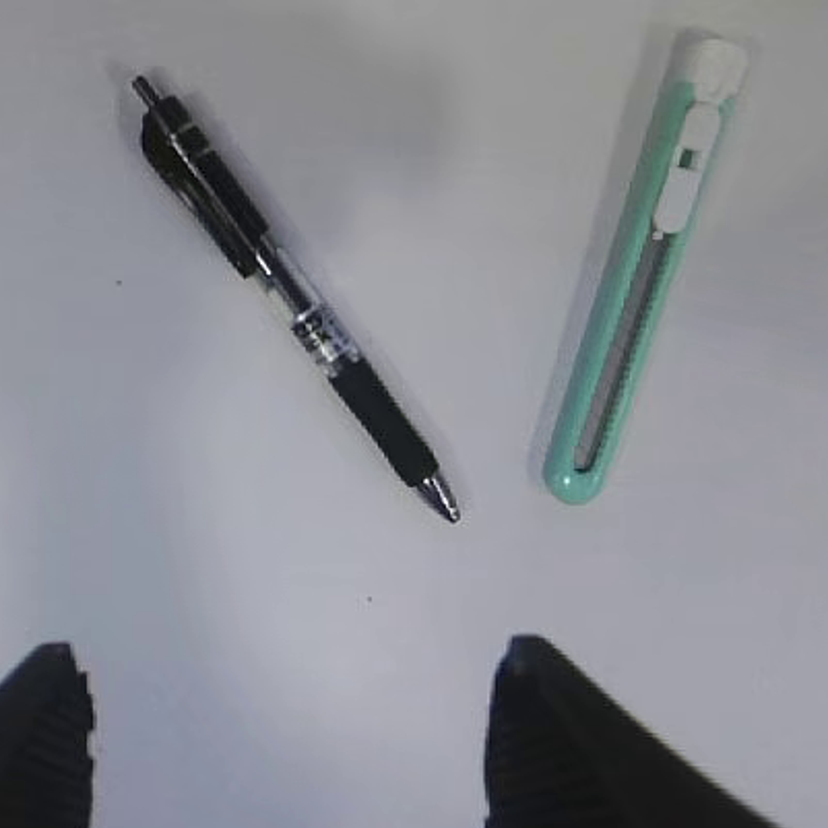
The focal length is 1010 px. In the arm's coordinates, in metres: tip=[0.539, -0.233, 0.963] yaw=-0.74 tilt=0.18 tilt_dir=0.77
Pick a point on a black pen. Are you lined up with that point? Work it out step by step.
Black pen: pixel (176, 149)
Spot straight below the gripper: (264, 397)
Error right in the picture ≈ -0.022 m
Error up in the picture ≈ 0.067 m
Picture right, in the arm's axes = (cos(yaw), sin(yaw)) = (cos(-0.74), sin(-0.74)) = (0.738, -0.674)
Picture up, in the arm's axes = (-sin(yaw), cos(yaw)) = (0.674, 0.738)
Move = error right * picture right + error up * picture up = -0.022 * (0.738, -0.674) + 0.067 * (0.674, 0.738) = (0.029, 0.064) m
Goal = tip + move = (0.539, -0.233) + (0.029, 0.064) = (0.568, -0.169) m
Distance to move = sqrt(0.029^2 + 0.064^2) = 0.070 m
Lined up (within 0.02 m)? 0.070 >= 0.02, so no
